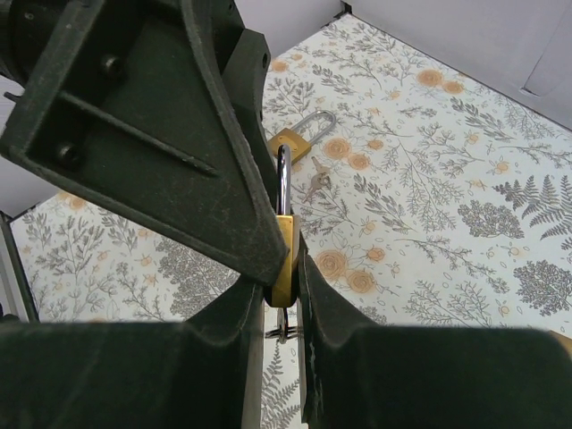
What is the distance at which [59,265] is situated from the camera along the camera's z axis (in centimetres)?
48.8

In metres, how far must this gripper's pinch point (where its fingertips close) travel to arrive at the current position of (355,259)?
0.288

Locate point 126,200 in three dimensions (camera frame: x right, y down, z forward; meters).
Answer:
(-0.050, -0.006, 0.109)

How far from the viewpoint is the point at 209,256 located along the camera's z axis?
10.7cm

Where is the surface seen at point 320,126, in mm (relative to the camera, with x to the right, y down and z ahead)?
(52, -141, 540)

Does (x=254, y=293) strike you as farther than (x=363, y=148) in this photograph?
No

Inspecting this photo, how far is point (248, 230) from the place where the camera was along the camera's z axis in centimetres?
10.7

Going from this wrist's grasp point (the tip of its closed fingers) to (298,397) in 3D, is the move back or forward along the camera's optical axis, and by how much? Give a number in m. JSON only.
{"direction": "forward", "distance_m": 0.208}

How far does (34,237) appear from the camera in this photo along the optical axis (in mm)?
522

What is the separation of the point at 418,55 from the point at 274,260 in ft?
1.980

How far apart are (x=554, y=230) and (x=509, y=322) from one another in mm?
129

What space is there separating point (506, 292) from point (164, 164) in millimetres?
396

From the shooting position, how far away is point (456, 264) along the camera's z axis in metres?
0.400

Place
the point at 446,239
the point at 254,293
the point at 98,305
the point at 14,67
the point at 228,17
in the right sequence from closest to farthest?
the point at 254,293, the point at 14,67, the point at 228,17, the point at 446,239, the point at 98,305

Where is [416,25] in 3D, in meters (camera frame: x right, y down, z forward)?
(0.223, -0.330, 0.594)

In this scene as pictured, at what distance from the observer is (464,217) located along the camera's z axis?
427 millimetres

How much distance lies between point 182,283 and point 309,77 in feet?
1.313

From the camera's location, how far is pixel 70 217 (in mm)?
530

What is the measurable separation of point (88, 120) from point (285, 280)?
81 millimetres

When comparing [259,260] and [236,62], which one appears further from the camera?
[236,62]

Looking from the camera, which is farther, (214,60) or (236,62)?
(236,62)

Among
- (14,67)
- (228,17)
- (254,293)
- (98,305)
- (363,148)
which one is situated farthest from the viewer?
(363,148)

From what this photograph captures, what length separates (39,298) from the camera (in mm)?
466

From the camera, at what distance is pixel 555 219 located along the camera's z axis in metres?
0.408

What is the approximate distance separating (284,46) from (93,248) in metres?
0.518

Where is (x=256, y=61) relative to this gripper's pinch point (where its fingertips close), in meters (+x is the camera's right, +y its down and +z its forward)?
(-0.014, -0.097, 0.023)

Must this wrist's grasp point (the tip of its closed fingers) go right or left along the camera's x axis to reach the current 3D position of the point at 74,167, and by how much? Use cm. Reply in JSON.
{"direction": "left", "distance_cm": 6.6}
